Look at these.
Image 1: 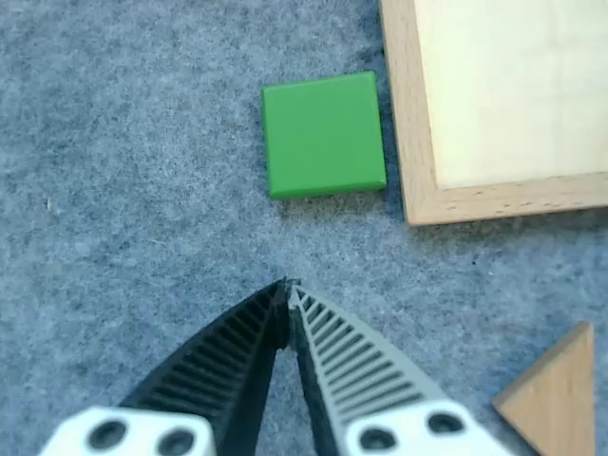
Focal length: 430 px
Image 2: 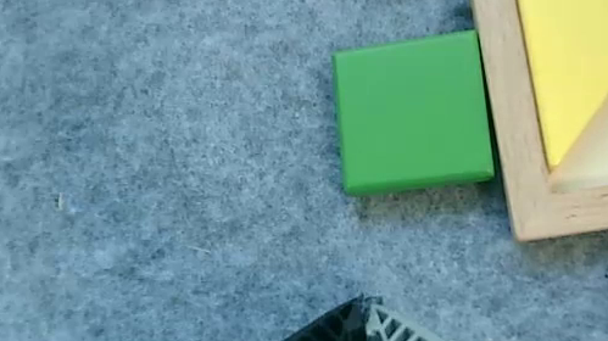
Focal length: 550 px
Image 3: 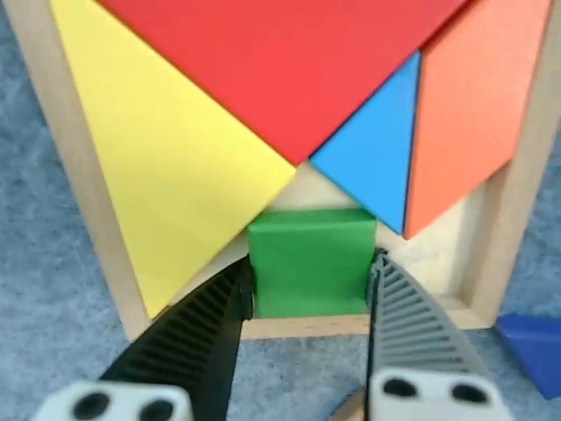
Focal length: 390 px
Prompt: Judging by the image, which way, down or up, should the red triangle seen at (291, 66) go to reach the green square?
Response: down

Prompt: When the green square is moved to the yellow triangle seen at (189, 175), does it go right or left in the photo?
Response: left

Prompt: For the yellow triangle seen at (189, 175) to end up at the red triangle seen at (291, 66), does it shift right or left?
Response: right

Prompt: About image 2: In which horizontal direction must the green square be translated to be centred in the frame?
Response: left

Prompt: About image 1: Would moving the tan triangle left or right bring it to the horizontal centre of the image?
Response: left

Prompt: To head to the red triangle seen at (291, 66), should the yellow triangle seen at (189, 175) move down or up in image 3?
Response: up

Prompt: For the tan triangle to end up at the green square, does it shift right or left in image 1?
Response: left

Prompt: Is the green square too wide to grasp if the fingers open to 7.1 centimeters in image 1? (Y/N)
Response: N.

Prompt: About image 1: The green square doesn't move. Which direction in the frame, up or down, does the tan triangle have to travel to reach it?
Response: up

